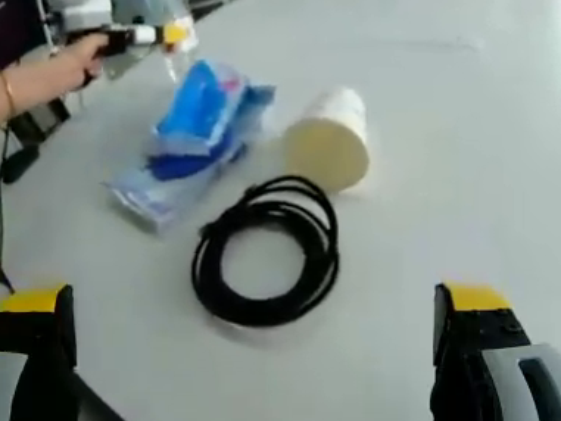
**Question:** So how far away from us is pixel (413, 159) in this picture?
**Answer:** 26.1 centimeters.

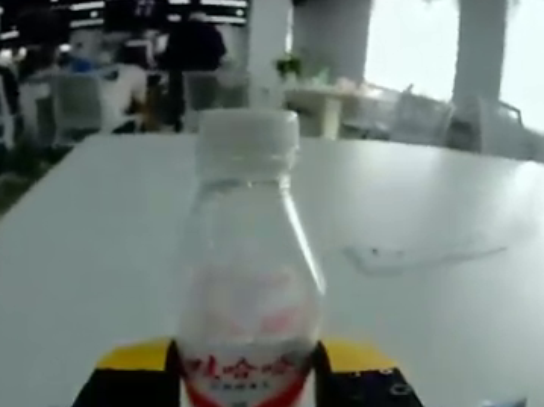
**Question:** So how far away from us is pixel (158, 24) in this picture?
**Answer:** 245.4 centimeters.

